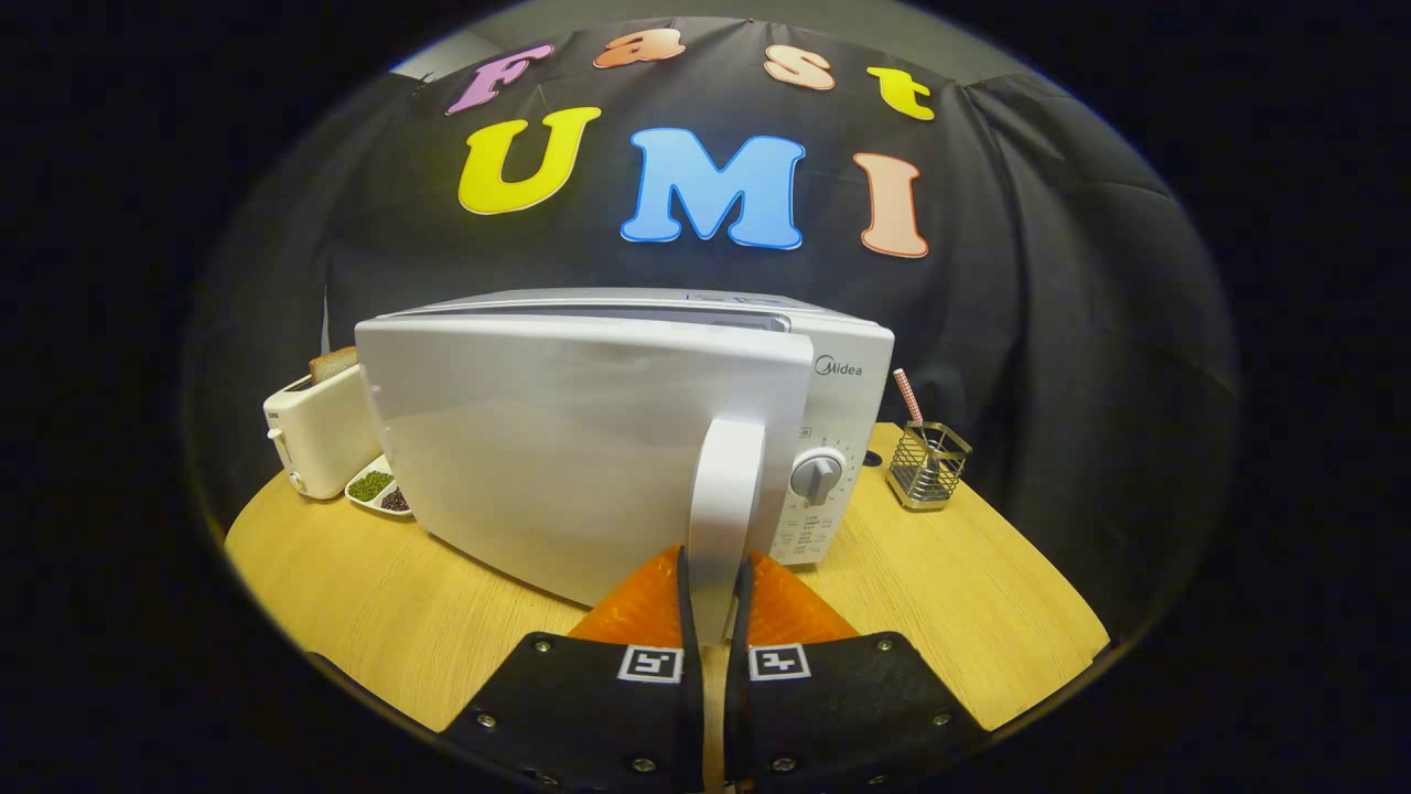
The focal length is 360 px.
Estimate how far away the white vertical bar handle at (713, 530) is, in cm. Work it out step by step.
Physical span: about 1.7 cm
Edges: (689, 527), (745, 536)
Apparent span = sqrt((745 - 689)^2 + (536 - 527)^2) = 57 px
Depth = focal length * physical span / apparent span = 360 * 1.7 / 57 = 10.7 cm
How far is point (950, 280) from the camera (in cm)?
61.0
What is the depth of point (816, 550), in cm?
27.2
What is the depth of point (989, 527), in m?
0.34
